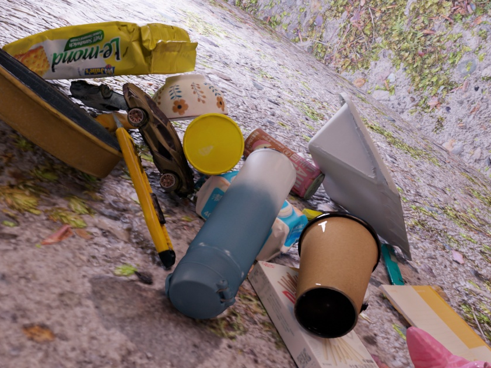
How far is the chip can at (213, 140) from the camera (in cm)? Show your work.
Edges: (213, 113), (213, 175)
Physical span parallel to the image plane ≈ 8.3 cm
Span in the image = 175 − 113 = 62 px
Focal length ≈ 540 px
Depth = focal length × physical span / span in the image = 540 × 8.3 / 62 = 72.3 cm
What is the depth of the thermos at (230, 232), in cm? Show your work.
Edges: (287, 157), (183, 314)
Physical span parallel to the image plane ≈ 19.3 cm
Span in the image = √((287 − 183)² + (314 − 157)²) = 188 px
Depth = focal length × physical span / span in the image = 540 × 19.3 / 188 = 55.4 cm
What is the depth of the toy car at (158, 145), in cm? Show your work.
Edges: (129, 82), (186, 197)
Physical span parallel to the image plane ≈ 15.9 cm
Span in the image = √((186 − 129)² + (197 − 82)²) = 128 px
Depth = focal length × physical span / span in the image = 540 × 15.9 / 128 = 67.1 cm
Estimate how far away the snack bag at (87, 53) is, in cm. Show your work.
Edges: (8, 53), (197, 43)
Physical span parallel to the image plane ≈ 25.9 cm
Span in the image = √((197 − 8)² + (53 − 43)²) = 189 px
Depth = focal length × physical span / span in the image = 540 × 25.9 / 189 = 74.0 cm
